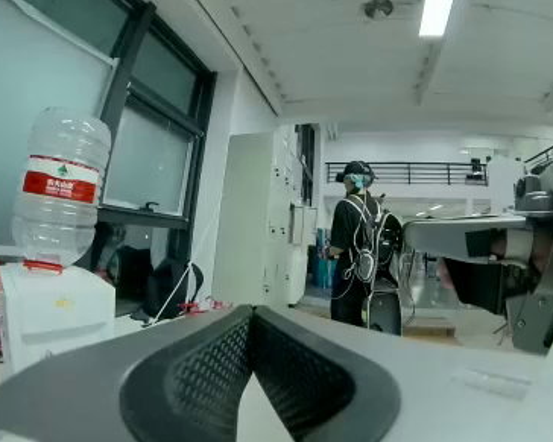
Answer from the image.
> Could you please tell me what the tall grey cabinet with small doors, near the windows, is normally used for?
It is normally used for storing belongings or equipment.
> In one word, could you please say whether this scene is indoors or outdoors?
Indoors
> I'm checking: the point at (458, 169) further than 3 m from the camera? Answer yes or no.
Yes
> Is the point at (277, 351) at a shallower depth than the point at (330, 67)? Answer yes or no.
Yes
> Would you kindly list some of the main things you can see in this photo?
I can see a large clear bottle with a red label, windows, a tall cabinet, a person wearing a cap, a railing and a ceiling light.
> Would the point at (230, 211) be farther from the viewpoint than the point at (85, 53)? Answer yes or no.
Yes
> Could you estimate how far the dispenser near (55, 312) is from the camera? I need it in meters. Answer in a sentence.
I'd say 0.39 m.
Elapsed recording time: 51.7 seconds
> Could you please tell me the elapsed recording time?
The elapsed recording time is 51.7 seconds.
